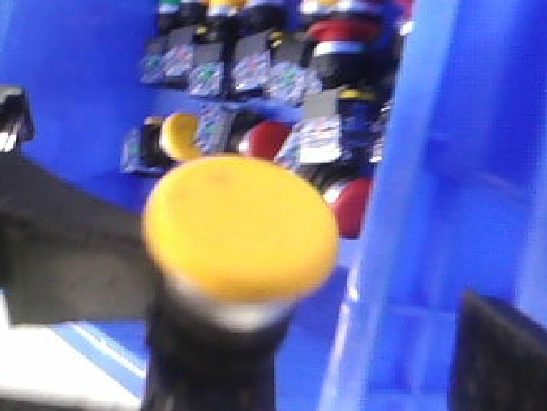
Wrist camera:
Operator: In this image, how far are the gripper's fingertips from the yellow button @ (237, 227)?
Robot: 1.2 in
